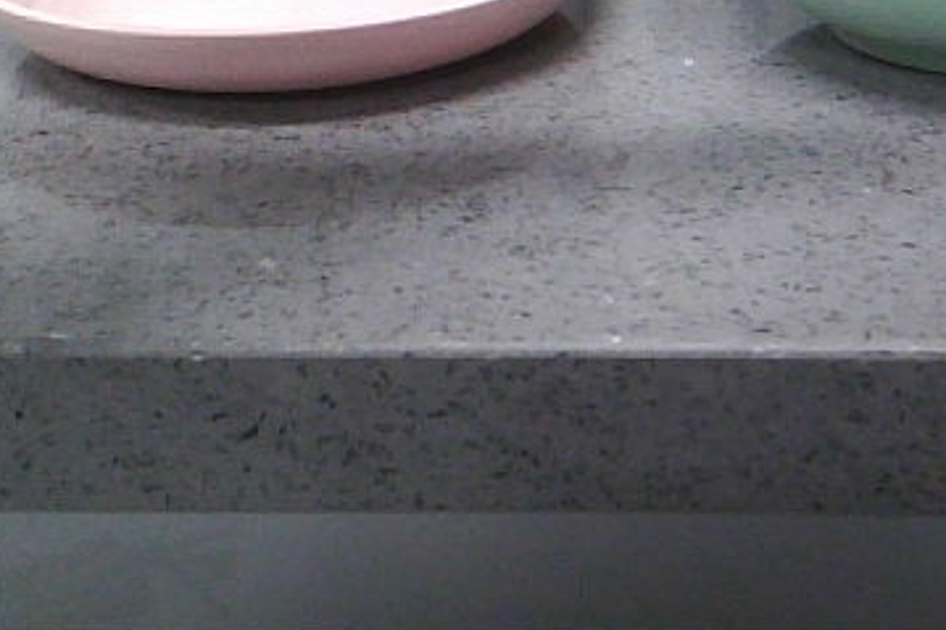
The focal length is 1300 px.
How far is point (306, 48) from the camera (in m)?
0.33
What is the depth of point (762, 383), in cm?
25.2
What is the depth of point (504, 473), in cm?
26.1
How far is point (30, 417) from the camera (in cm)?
25.6
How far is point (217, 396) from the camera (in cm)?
25.4
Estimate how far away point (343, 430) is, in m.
0.26
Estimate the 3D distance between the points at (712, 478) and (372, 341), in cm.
7.3
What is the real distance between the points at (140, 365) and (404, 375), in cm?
5.1
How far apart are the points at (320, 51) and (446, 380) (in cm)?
11.8
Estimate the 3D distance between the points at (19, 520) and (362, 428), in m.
0.09
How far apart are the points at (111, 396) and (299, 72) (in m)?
0.11
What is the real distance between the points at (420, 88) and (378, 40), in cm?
3.1
